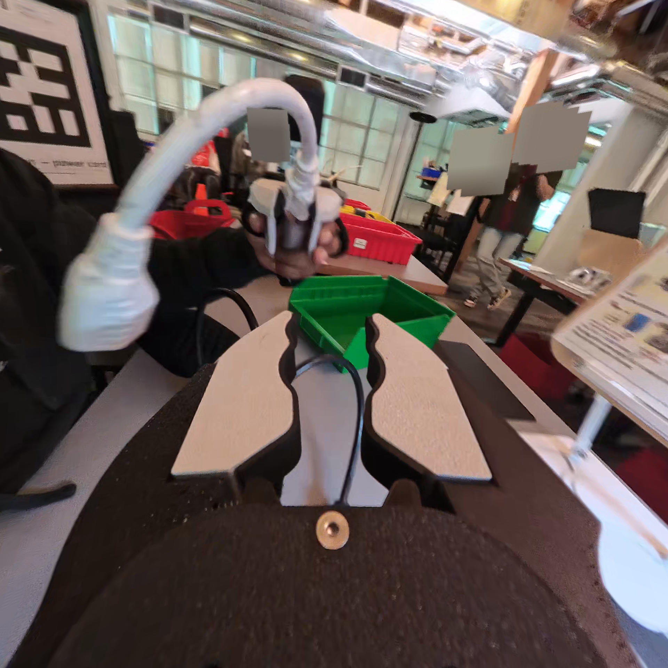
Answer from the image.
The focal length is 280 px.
[INFO] the grey table at (108, 415) observed depth: 34cm
[INFO] lens-to-point (152, 25) distance: 467cm
[INFO] point (653, 616) depth: 28cm
[INFO] depth to point (654, 77): 305cm
[INFO] viewer distance to point (629, 432): 178cm
[INFO] nearer of point (121, 91) and point (123, 436): Point (123, 436)
